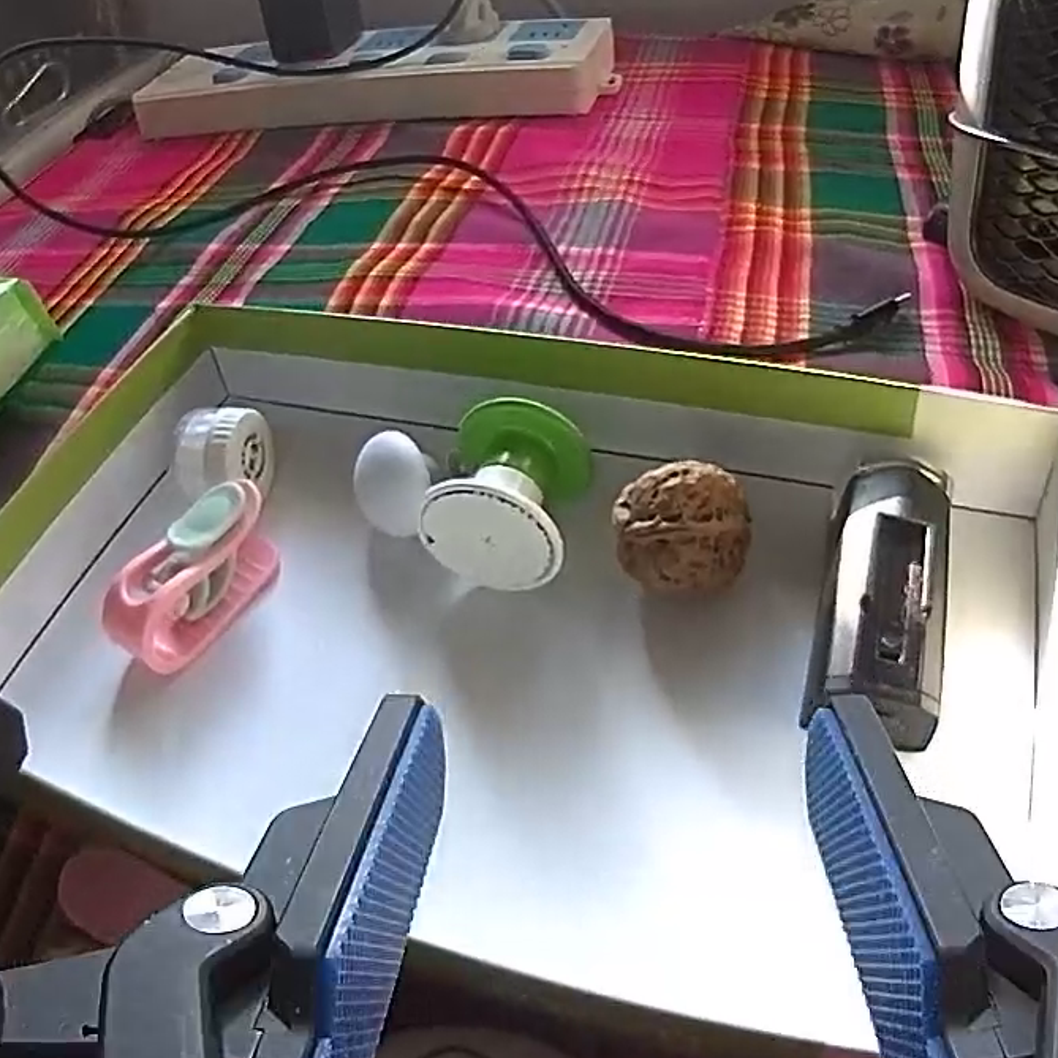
(1) For someone standing across from the camera and looking straight back at it, is the walnut to the left or right of the white ball?
Solution: Left
(2) Which direction, right or left as seen by the camera, moves the white ball horizontally farther from the walnut?
Solution: Left
